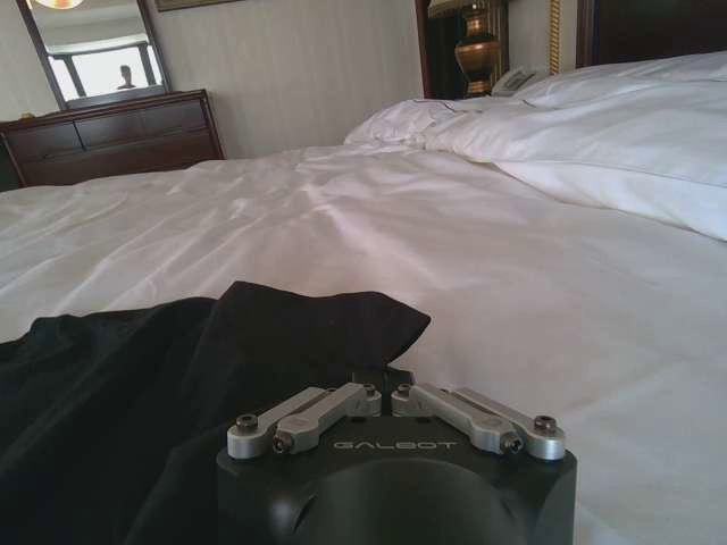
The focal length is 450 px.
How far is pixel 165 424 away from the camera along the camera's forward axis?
229 mm

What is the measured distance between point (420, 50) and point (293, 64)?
3.015ft

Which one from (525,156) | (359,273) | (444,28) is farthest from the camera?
(444,28)

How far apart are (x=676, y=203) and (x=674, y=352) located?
18.0cm

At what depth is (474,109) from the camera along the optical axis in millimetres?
1043

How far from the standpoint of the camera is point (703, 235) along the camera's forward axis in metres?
0.32

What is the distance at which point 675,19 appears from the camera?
4.453 ft

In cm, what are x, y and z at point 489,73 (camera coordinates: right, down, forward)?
(62.9, -98.0, 213.3)

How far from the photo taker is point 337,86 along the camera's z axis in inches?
126.30

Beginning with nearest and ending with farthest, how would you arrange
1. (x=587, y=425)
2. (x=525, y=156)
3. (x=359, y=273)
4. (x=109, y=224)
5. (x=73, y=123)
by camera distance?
(x=587, y=425), (x=359, y=273), (x=525, y=156), (x=109, y=224), (x=73, y=123)

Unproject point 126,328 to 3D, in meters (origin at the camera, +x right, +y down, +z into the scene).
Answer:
(-0.173, 0.039, 0.331)

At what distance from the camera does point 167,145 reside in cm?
263.2

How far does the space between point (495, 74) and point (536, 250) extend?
2107mm

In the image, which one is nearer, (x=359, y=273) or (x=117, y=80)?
(x=359, y=273)

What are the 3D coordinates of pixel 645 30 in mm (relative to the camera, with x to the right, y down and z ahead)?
(949, -814, 1457)

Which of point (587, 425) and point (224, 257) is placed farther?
point (224, 257)

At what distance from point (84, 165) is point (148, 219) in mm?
2341

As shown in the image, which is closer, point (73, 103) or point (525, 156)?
point (525, 156)

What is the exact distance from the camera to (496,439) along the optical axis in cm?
11.7

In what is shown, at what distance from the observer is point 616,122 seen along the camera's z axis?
445mm

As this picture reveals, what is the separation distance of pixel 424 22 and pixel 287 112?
1143 millimetres

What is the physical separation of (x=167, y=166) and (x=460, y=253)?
2695 millimetres

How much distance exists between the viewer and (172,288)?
1.328ft
